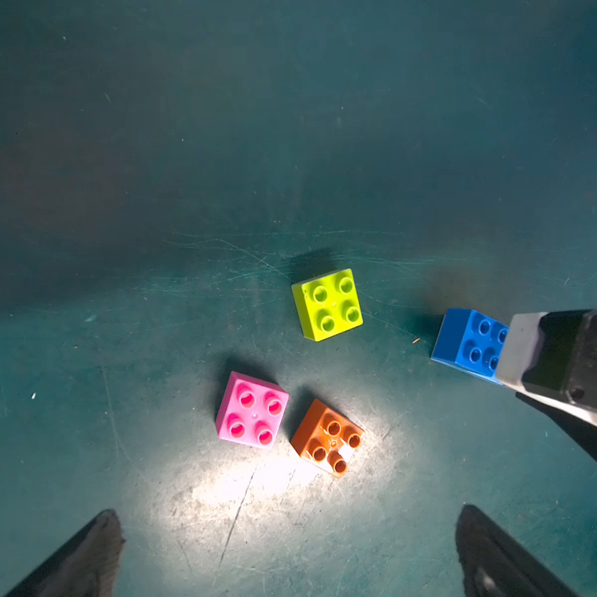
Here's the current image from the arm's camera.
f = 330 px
> how much left or right till im lined up with the orange studded plastic brick at x=328, y=436
No need to be exact.
right: 2 centimeters
> Hey, is the lime-green studded plastic brick at x=328, y=304 within 20 centimeters of your fingertips right now? (Y/N)
Y
> find the forward offset of the orange studded plastic brick at x=328, y=436 from the fingertips along the gripper's pointing direction
No need to be exact.
around 8 centimeters
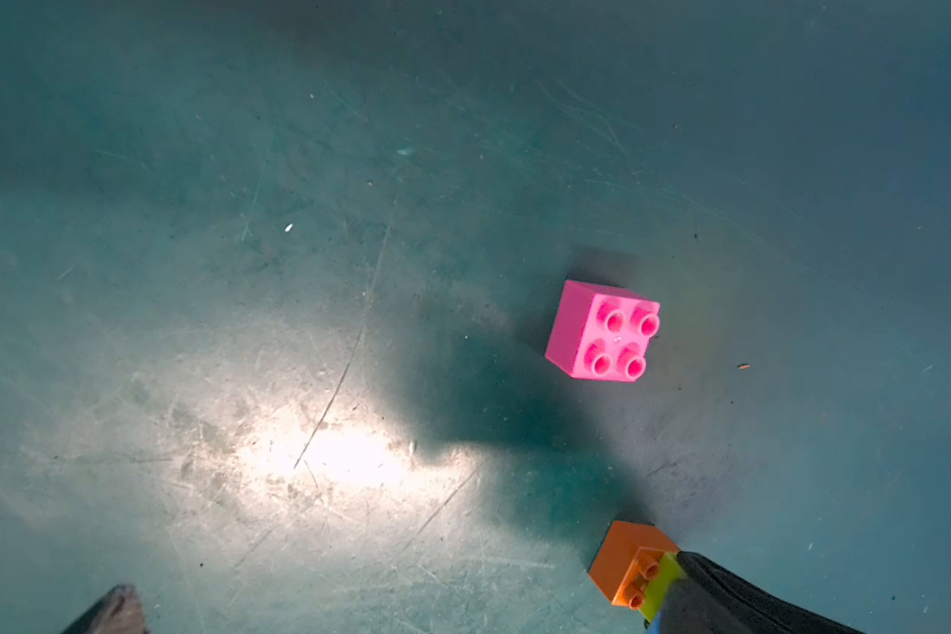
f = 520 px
> how much left or right till im lined up with the pink brick at x=603, y=331
No need to be exact.
right: 8 centimeters
> find the forward offset of the pink brick at x=603, y=331 from the fingertips along the gripper's pointing direction
No need to be exact.
around 10 centimeters
